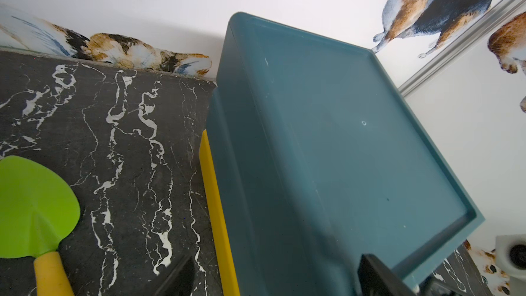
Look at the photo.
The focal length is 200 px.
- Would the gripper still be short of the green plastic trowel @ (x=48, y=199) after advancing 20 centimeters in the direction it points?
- no
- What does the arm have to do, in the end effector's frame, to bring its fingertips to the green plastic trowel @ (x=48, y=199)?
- 254 millimeters to the left / 54 millimeters down / 112 millimeters forward
